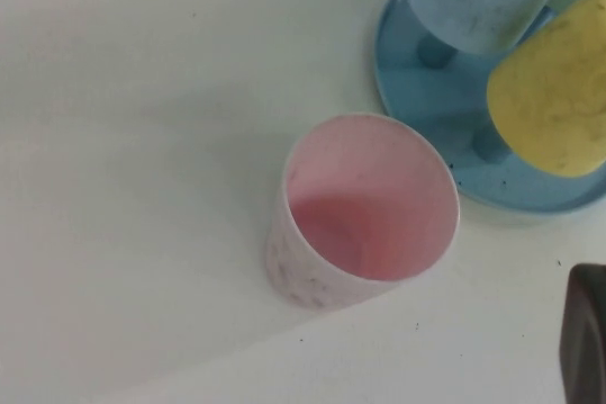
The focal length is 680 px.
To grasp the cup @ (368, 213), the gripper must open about 0.077 m.
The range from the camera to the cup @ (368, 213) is 0.356 m.
